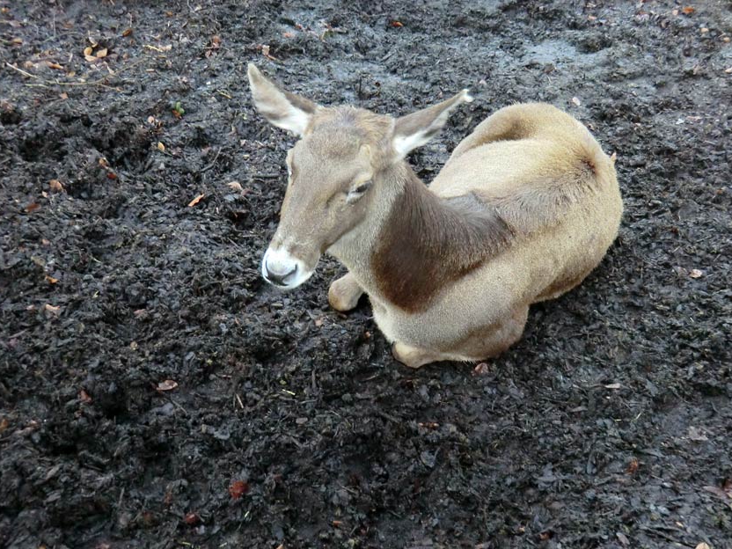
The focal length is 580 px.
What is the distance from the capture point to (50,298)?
13.6 feet

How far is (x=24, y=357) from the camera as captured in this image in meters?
3.76

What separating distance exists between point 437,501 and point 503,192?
212 centimetres

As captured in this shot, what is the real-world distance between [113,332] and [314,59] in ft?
13.6

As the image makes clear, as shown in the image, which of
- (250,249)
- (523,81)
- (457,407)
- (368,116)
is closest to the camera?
(368,116)

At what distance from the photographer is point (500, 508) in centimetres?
359

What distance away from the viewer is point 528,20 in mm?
7493

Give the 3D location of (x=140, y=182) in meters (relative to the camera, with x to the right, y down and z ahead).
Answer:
(-1.99, -0.81, 5.12)

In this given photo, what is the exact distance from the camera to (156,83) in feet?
19.7

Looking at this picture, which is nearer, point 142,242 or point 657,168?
point 142,242

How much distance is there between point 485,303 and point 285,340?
1.48 meters

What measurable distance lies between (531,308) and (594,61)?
3914 millimetres

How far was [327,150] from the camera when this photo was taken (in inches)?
121

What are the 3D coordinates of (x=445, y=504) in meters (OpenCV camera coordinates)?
(0.50, 1.43, 3.59)

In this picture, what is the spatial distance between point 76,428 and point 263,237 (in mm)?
2096

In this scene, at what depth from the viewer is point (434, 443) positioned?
384 cm

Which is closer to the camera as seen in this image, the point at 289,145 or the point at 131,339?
the point at 131,339

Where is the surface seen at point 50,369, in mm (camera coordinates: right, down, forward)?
(-2043, 613, 3761)

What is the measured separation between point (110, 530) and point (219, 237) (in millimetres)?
2390

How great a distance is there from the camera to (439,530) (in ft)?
11.4

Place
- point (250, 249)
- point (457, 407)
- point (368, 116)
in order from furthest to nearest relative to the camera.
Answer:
1. point (250, 249)
2. point (457, 407)
3. point (368, 116)

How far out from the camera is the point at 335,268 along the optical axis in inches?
193

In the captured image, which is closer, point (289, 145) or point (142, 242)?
point (142, 242)
